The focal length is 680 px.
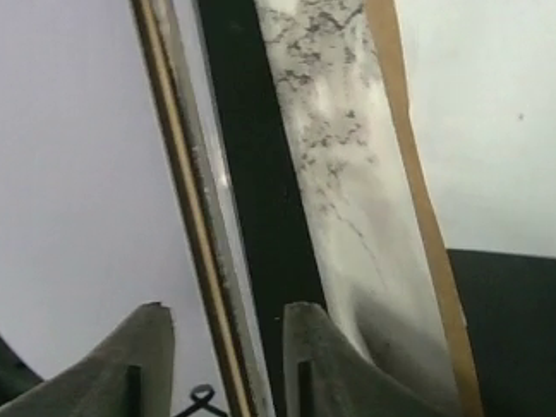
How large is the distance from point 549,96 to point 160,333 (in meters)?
0.085

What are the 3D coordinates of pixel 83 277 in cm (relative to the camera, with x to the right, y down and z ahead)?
(-23.4, 8.3, 80.1)

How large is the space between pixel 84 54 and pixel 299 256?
0.655m

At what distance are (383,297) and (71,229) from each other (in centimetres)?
71.6

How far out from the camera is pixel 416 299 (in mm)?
105

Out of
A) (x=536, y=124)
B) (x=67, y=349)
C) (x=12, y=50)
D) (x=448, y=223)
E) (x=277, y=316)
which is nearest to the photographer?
(x=536, y=124)

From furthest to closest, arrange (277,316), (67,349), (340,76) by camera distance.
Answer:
(67,349) > (277,316) > (340,76)

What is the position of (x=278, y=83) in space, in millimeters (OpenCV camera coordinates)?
(0, -31, 167)

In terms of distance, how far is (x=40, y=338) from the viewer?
0.803 meters

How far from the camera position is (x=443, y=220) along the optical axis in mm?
83

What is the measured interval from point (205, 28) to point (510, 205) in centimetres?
11.9

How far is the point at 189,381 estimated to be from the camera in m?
0.852

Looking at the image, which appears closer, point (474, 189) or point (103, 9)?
point (474, 189)

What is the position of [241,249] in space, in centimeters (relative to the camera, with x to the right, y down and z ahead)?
(-1.0, 1.1, 17.3)

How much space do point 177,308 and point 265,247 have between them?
2.233 feet

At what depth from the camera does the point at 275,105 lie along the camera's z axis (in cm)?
17.0

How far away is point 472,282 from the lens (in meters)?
0.079

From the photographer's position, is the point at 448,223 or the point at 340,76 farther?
the point at 340,76

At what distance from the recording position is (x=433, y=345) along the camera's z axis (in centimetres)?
10.1

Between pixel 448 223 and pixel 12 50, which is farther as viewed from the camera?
pixel 12 50

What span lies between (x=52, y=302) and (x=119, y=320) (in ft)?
0.271

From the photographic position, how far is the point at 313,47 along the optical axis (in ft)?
0.424

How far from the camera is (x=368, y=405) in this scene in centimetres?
8.7
